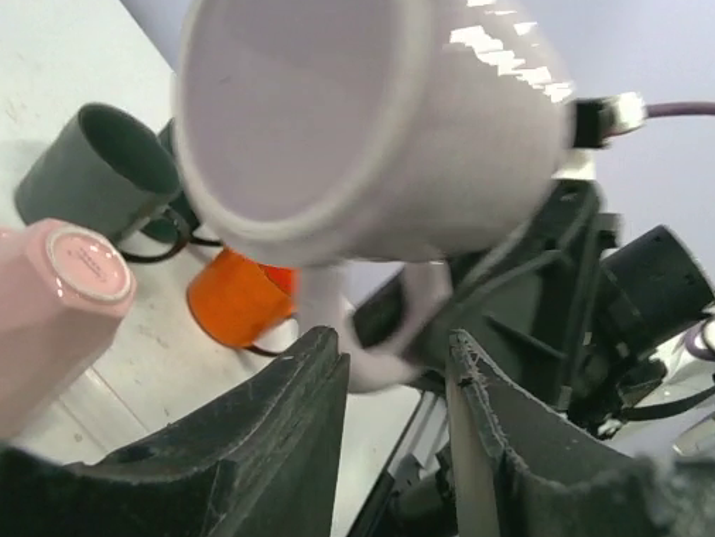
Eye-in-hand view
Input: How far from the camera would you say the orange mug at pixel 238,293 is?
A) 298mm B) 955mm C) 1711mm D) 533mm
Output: D
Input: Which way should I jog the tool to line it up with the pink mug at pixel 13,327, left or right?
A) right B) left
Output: B
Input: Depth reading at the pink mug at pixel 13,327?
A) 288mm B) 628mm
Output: A
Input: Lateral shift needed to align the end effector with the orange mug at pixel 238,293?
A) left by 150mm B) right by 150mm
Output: A
